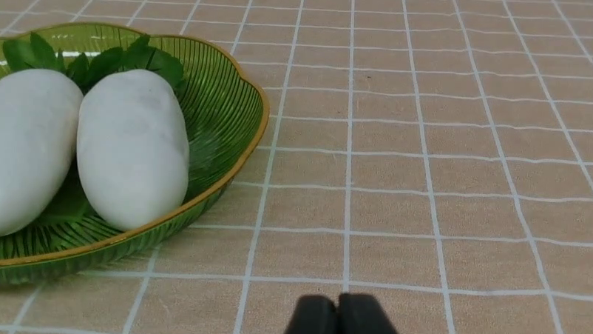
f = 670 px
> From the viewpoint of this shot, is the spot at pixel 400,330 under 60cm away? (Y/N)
Y
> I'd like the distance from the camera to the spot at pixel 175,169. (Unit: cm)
approx. 33.3cm
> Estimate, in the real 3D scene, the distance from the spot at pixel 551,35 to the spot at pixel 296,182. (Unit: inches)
approx. 12.1in
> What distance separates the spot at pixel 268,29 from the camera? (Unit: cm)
approx. 57.0cm
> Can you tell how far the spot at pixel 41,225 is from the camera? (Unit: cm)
approx. 35.5cm
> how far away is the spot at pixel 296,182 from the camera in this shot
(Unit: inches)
approx. 15.3in
